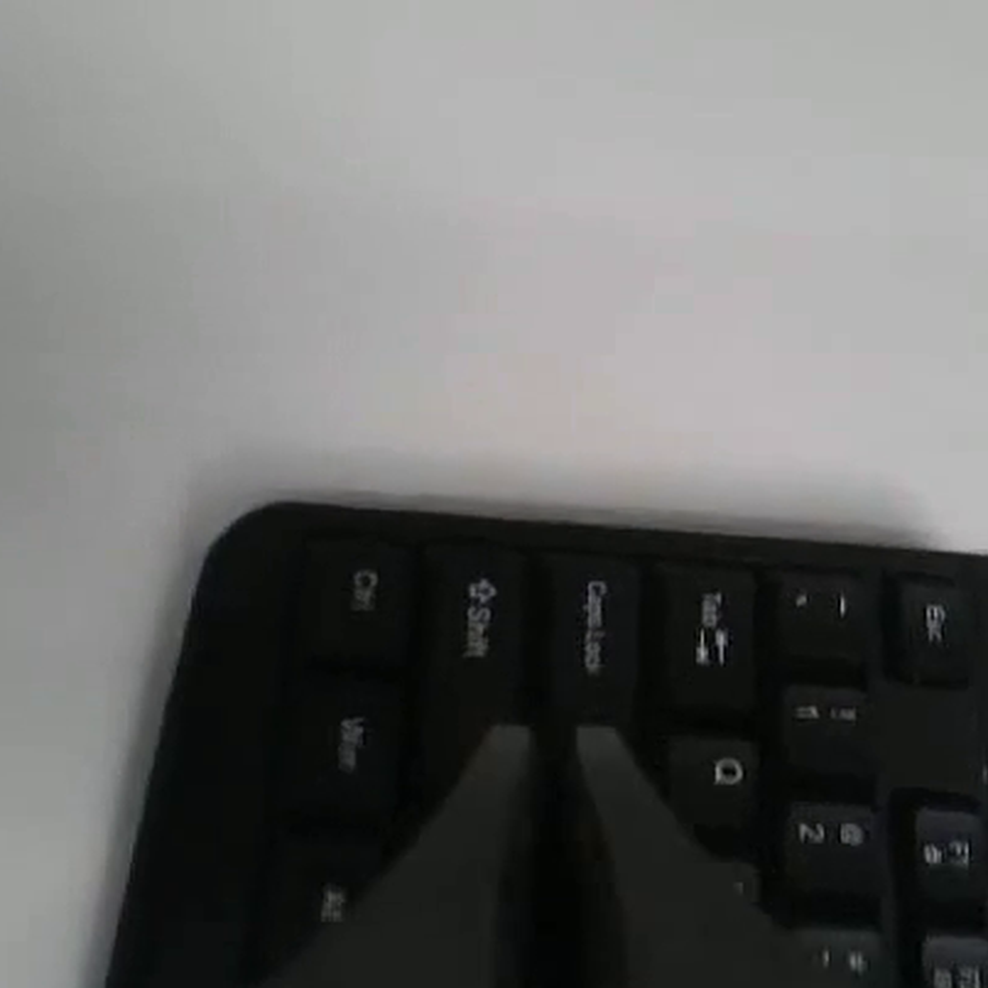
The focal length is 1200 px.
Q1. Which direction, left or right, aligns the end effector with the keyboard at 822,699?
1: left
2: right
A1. 2: right

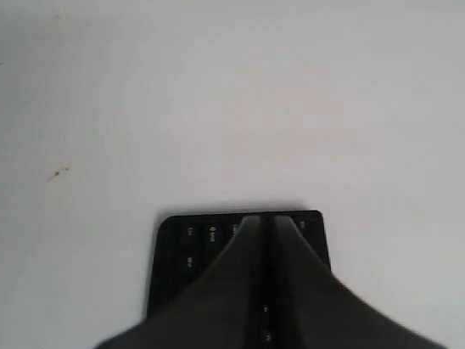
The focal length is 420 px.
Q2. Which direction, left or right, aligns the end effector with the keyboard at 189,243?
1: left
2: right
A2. 1: left

